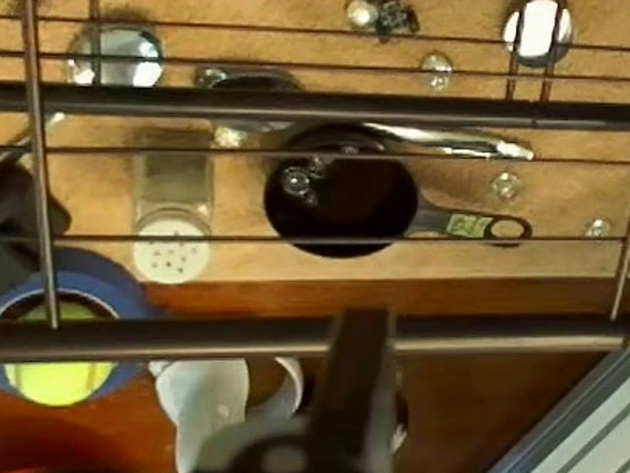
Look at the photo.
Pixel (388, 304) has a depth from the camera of 76.8 cm.
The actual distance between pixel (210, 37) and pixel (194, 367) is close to 21.2 cm.
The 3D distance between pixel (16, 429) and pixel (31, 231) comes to 17.1 cm.
